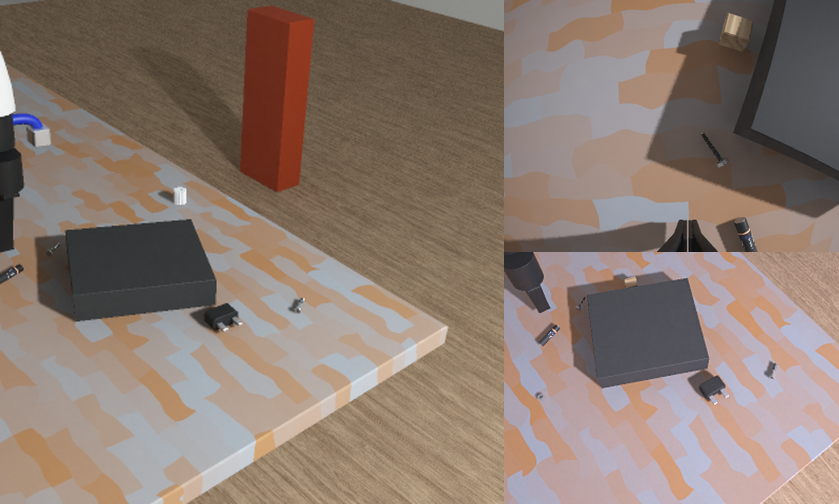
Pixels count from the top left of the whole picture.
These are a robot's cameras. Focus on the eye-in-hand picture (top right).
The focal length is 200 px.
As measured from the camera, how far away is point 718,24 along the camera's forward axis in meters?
0.16

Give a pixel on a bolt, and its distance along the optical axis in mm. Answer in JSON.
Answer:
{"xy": [715, 151], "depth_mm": 146}

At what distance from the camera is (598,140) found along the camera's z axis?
15.8cm

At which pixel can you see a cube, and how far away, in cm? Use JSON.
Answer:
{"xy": [736, 32], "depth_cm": 13.8}

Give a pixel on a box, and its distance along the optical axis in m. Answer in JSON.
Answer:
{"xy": [826, 86], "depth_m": 0.112}

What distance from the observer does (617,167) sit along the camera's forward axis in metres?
0.15

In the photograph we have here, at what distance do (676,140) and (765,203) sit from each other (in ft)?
0.30

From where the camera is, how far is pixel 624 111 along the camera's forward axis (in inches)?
6.25

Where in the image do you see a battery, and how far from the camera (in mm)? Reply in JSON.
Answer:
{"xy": [746, 239], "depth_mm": 134}

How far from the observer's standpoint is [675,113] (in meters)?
0.16

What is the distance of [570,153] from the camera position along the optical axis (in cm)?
15.8

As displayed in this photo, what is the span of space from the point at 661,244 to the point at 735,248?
2.57 inches

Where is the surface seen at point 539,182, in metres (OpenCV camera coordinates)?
(-0.126, 0.048, 0.158)

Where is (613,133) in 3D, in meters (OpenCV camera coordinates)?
(-0.047, 0.005, 0.158)

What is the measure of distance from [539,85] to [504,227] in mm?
166

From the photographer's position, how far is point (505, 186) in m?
0.16

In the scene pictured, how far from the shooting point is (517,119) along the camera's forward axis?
0.17 metres
